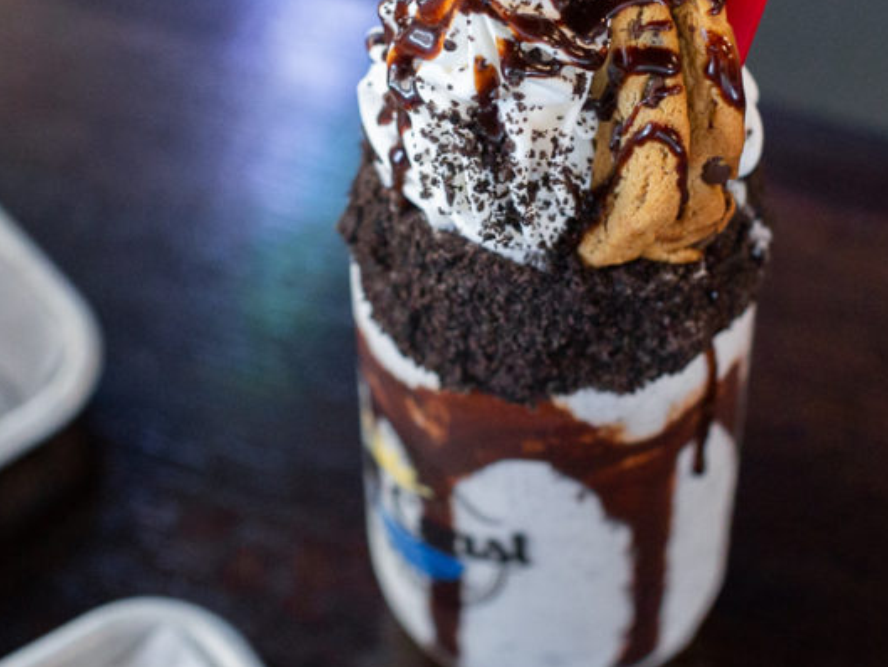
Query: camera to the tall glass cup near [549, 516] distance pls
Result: around 0.579 m
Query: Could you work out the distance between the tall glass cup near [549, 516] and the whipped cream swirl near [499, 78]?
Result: around 0.118 m
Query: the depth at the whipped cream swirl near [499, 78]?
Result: around 0.514 m
